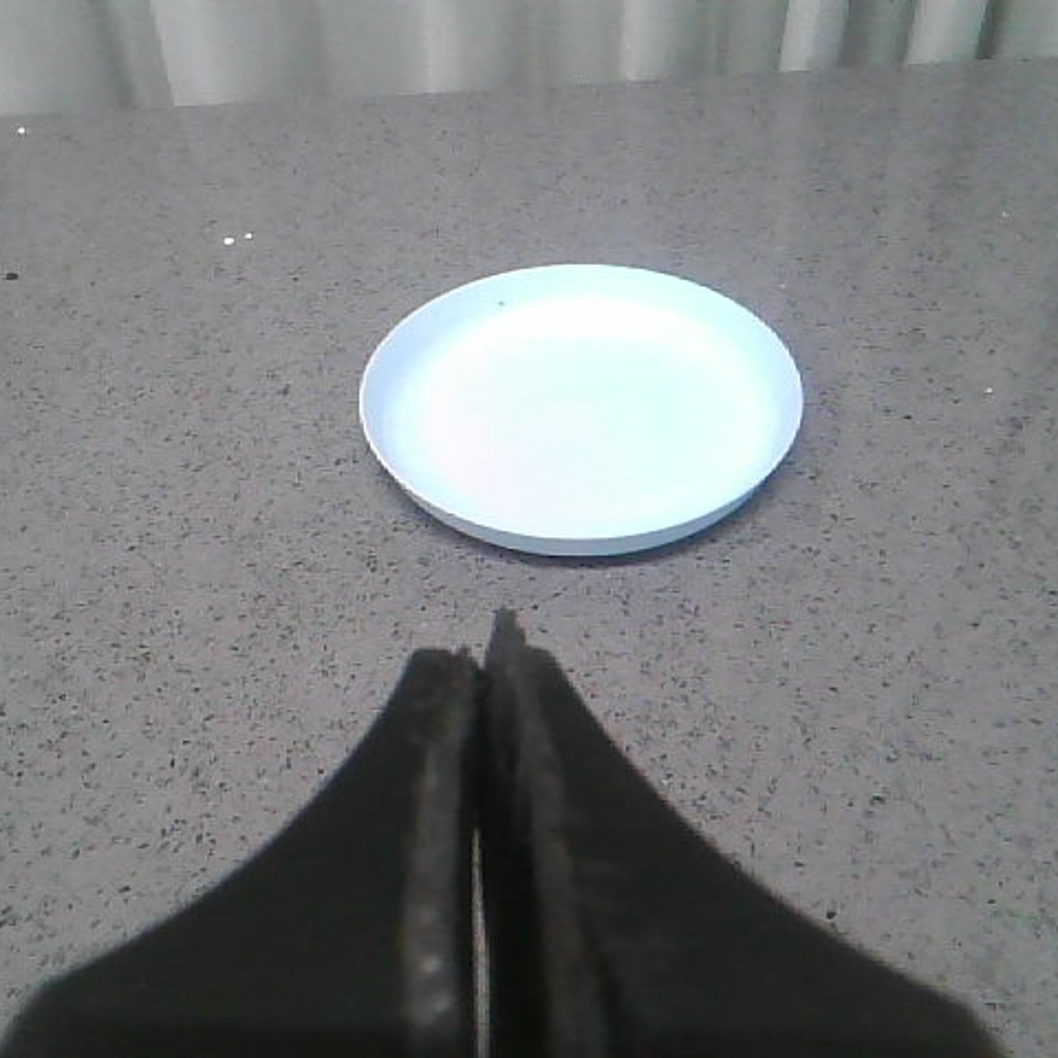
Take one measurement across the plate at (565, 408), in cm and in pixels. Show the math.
Actual size ≈ 18.0 cm
Edge pixels: (360, 409), (801, 409)
Size in pixels = 801 - 360 = 441 px
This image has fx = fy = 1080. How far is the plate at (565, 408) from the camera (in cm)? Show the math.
Depth = focal length × actual size / size in pixels = 1080 × 18.0 / 441 = 44.1 cm
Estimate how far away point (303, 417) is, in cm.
48.2
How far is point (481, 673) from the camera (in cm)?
12.7
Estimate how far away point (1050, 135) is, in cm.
63.1
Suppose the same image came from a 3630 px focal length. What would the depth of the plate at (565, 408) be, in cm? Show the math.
Depth = focal length × actual size / size in pixels = 3630 × 18.0 / 441 = 148.2 cm
